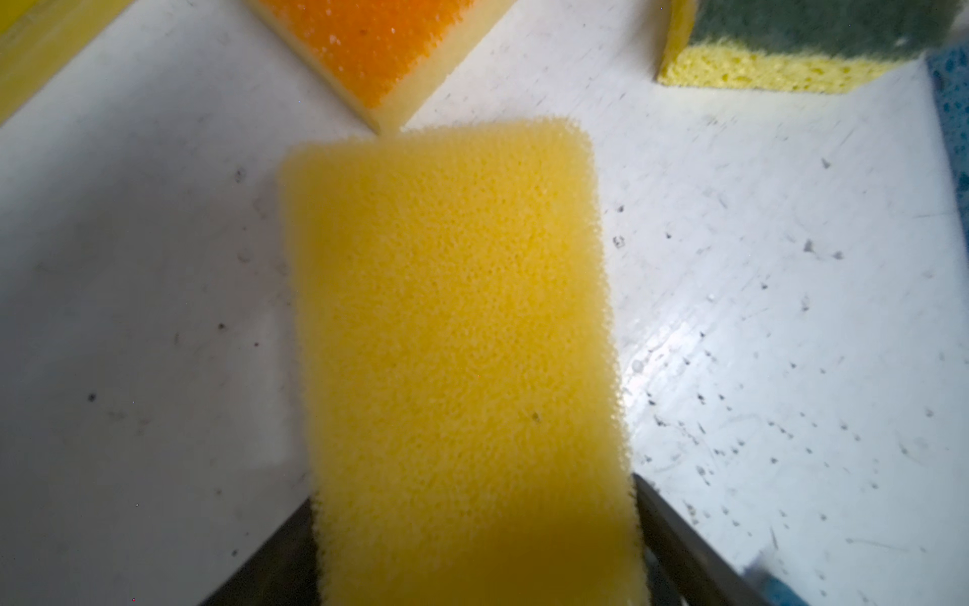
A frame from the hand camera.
The side offset from the fingertips to the wavy sponge seen at (799, 45) works out to 8.1 centimetres to the right.
Aiming the tool tip at the orange-topped sponge seen at (385, 49) without moving forward requires 2.3 centimetres to the left and 10.1 centimetres up.
Only counting the approach direction, the wavy sponge seen at (799, 45) is forward of the fingertip plane by 4.2 centimetres.
